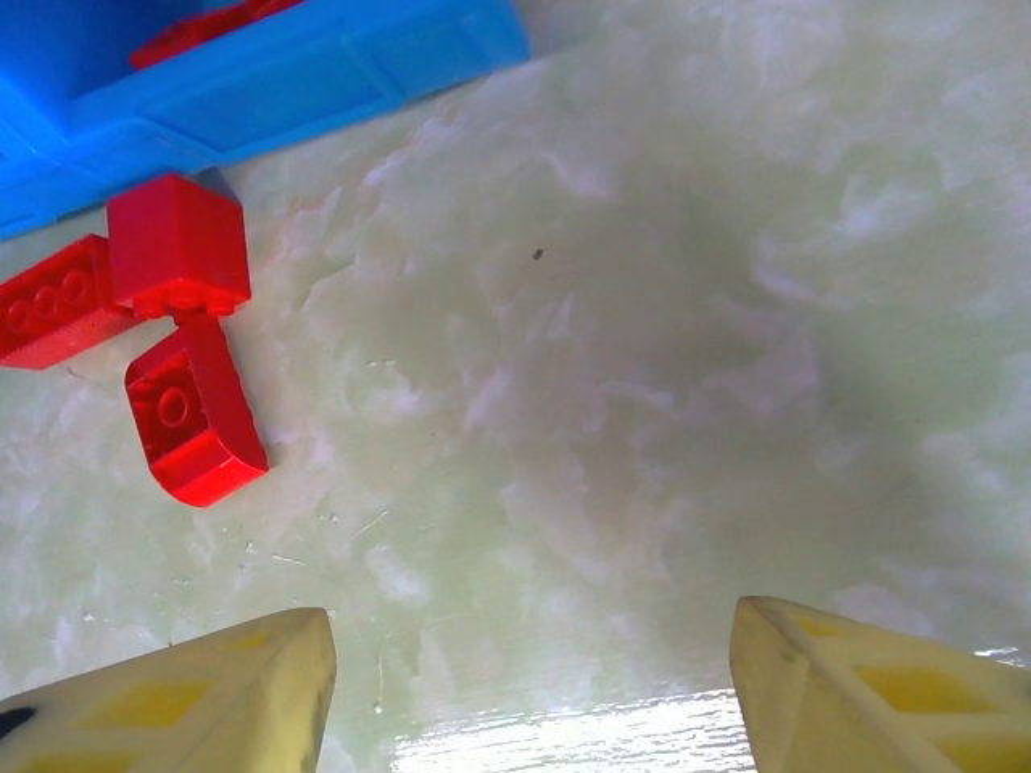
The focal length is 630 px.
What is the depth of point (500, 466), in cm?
19.3
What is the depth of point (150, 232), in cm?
20.8
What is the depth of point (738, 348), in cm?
17.1
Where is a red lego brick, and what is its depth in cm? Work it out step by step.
Location: (195, 422)
Endpoints: (166, 339), (220, 498)
Apparent size = √((220 − 166)² + (498 − 339)²) = 168 px
Actual size ≈ 5.8 cm
Depth = focal length × actual size / apparent size = 630 × 5.8 / 168 = 21.8 cm
